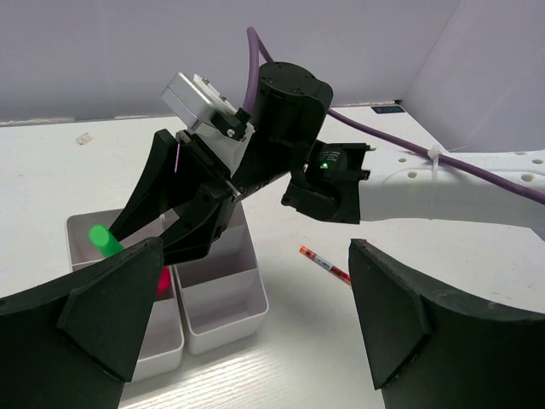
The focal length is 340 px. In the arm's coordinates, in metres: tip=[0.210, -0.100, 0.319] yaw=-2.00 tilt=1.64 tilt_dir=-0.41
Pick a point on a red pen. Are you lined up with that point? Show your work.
Red pen: at (324, 262)
Where the gripper would land if lowered vertically: below the image
Error right in the image ≈ 0.168 m
Error up in the image ≈ 0.214 m
Image right, in the arm's axes = (cos(yaw), sin(yaw)) = (cos(-2.00), sin(-2.00)) = (-0.416, -0.909)
Image up, in the arm's axes = (-sin(yaw), cos(yaw)) = (0.909, -0.416)
Move = error right · image right + error up · image up = 0.168 · (-0.416, -0.909) + 0.214 · (0.909, -0.416) = (0.125, -0.242) m
New position = tip + move = (0.210, -0.100) + (0.125, -0.242) = (0.335, -0.342) m
Length of the move = √(0.125² + (-0.242)²) = 0.272 m
Lined up (within 0.02 m)? 0.272 ≥ 0.02, so no
